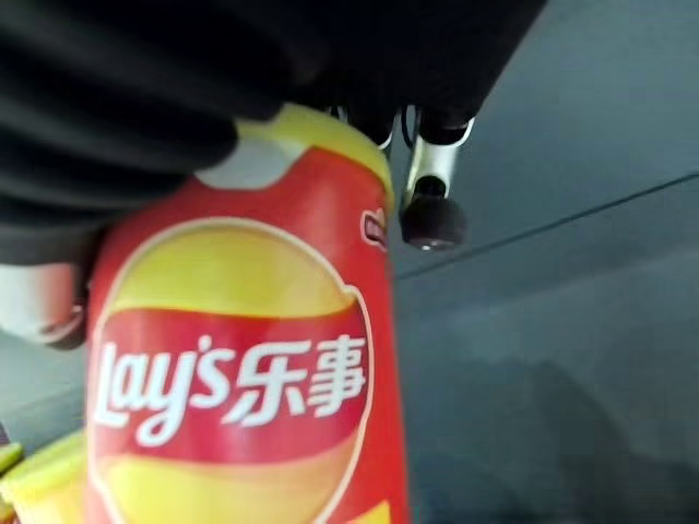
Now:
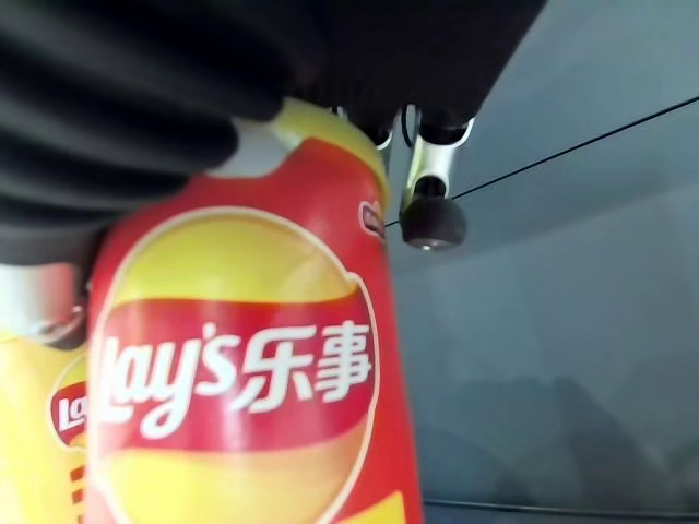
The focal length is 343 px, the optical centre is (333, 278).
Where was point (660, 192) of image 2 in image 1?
[646, 259]
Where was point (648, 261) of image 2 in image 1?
[635, 316]
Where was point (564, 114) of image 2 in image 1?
[559, 187]
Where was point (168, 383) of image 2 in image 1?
moved
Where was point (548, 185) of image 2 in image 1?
[546, 248]
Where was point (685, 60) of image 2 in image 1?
[671, 145]
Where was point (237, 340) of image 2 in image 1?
moved
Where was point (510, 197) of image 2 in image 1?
[511, 257]
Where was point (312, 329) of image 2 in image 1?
moved
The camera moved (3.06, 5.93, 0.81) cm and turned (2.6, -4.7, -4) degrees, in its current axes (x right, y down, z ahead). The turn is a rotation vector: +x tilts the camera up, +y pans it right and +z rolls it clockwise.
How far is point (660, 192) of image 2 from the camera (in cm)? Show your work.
Match in image 1: (646, 259)
Lens distortion: small
With the camera's turn undone = (646, 259) rotated by (-2.6, 4.7, 4) degrees = (702, 298)
Disparity in y = 298 - 192 = 106 px
Pixels from centre = 298 - 278 = 20 px
Depth = (focal length · move down - pixels from centre · move ahead) / disparity = (343 · 5.93 - 20 · 0.81) / 106 = (2033.99 - 16.2) / 106 = 2017.79 / 106 = 19.0 cm
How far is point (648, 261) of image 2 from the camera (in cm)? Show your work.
Match in image 1: (635, 316)
Lens distortion: small
With the camera's turn undone = (635, 316) rotated by (-2.6, 4.7, 4) degrees = (687, 360)
Disparity in y = 360 - 261 = 99 px
Pixels from centre = 360 - 278 = 82 px
Depth = (focal length · move down - pixels from centre · move ahead) / disparity = (343 · 5.93 - 82 · 0.81) / 99 = (2033.99 - 66.42) / 99 = 1967.57 / 99 = 19.9 cm
